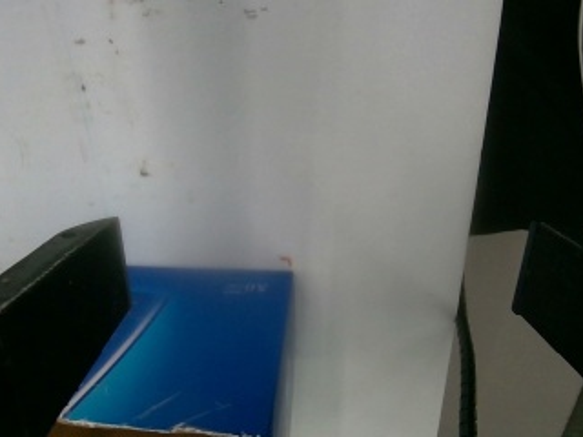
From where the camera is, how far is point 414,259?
12.81 inches

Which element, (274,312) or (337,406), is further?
(337,406)

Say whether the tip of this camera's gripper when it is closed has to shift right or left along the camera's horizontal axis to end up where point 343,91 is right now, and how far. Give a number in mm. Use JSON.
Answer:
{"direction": "right", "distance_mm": 29}

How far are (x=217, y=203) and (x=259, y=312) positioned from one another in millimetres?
94

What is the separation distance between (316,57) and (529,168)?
9.40 inches

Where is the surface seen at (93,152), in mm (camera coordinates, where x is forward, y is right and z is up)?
(309, -159, 53)

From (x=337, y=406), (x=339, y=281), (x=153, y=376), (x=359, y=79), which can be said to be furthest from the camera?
(x=337, y=406)

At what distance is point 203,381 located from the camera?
0.22 m

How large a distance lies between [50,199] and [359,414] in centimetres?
35.5

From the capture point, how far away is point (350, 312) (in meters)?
0.35

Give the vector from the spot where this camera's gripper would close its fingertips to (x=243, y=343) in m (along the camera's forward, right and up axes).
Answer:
(0.141, -0.038, -0.074)

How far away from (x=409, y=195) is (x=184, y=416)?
8.45 inches

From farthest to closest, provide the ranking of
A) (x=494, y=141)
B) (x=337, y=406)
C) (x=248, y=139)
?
1. (x=337, y=406)
2. (x=494, y=141)
3. (x=248, y=139)

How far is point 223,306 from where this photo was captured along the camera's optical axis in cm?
29.2

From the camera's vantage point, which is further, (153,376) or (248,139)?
(248,139)

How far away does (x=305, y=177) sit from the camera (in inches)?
12.01

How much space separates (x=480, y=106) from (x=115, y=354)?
293 millimetres

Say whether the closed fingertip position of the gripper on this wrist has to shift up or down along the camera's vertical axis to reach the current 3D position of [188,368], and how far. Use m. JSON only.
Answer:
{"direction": "down", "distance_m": 0.083}

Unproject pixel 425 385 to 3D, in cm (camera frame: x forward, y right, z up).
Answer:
(37.7, 12.7, -15.8)

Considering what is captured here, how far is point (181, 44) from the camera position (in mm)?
274

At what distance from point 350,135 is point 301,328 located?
18.0 centimetres

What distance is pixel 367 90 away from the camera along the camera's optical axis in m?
0.28

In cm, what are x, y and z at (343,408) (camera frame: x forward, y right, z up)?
(39.6, 5.2, -19.1)

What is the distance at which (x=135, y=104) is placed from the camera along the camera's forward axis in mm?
293

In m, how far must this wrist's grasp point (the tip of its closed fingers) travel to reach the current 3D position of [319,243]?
0.21

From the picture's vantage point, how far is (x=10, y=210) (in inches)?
13.23

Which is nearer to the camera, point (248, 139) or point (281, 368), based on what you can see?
point (281, 368)
